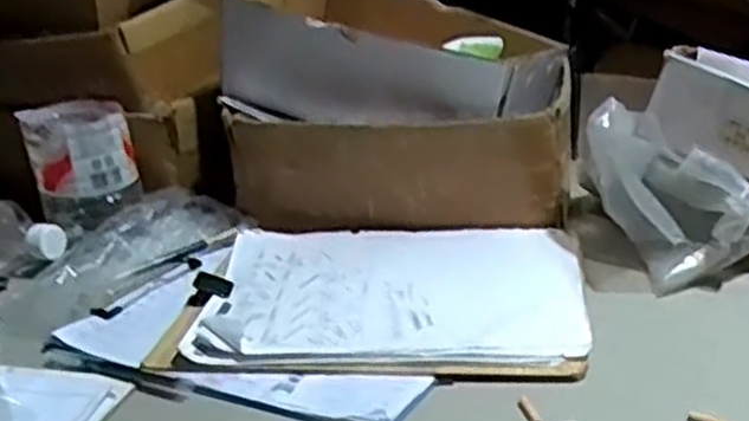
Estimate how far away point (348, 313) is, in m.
0.703
